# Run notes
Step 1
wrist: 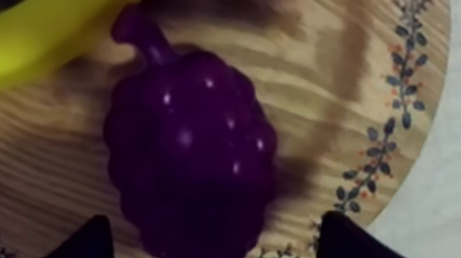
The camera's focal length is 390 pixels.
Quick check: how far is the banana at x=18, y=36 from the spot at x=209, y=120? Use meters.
around 0.08 m
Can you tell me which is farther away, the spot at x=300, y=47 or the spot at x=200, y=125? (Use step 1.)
the spot at x=300, y=47
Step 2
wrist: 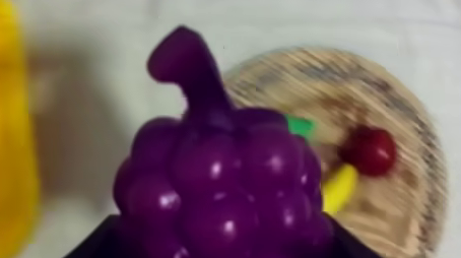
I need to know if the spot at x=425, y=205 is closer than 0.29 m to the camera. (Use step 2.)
nope
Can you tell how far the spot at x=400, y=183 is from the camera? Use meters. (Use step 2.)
around 0.41 m
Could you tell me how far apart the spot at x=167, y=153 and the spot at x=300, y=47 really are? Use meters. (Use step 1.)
around 0.09 m
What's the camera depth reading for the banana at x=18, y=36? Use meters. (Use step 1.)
around 0.13 m
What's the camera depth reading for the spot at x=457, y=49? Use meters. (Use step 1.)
around 0.20 m
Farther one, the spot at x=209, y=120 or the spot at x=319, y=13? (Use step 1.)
the spot at x=319, y=13
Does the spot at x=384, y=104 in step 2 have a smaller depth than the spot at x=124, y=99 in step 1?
nope
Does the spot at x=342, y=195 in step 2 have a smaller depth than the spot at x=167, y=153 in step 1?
nope
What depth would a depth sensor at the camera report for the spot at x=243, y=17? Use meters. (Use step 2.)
around 0.39 m
